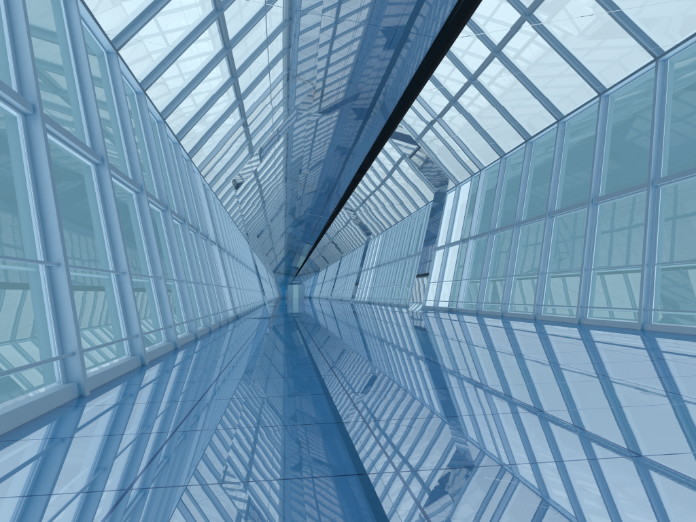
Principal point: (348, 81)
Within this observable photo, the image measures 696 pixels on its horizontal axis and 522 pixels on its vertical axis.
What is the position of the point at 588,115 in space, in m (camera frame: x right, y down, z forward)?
(16.40, 2.33, 39.17)

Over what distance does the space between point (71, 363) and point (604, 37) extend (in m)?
7.65

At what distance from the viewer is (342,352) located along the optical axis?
22.3 ft

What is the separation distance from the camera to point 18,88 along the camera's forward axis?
4927 mm

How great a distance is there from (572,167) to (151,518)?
37656 mm

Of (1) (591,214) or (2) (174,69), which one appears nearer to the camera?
(2) (174,69)

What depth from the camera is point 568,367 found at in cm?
496

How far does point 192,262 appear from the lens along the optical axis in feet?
39.8

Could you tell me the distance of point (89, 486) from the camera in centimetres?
218

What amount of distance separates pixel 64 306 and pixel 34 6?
117 feet

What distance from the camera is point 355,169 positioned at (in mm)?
14549

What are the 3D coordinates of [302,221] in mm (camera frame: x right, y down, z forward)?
(-2086, 6345, 26161)

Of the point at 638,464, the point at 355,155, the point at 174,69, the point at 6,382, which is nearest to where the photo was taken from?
the point at 638,464

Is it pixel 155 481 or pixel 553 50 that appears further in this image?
pixel 553 50

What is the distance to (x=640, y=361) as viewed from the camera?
5161 mm

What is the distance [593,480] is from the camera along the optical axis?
2.06m

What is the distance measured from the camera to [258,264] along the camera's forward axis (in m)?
36.4

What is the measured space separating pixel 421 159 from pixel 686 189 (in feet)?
98.5

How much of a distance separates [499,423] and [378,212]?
23.0m

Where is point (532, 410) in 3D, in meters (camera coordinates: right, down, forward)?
(1.05, 1.86, 3.26)

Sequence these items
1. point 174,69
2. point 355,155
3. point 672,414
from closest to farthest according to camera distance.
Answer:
point 672,414 → point 174,69 → point 355,155

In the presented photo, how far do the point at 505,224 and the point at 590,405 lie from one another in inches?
1297

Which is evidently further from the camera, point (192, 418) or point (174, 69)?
point (174, 69)
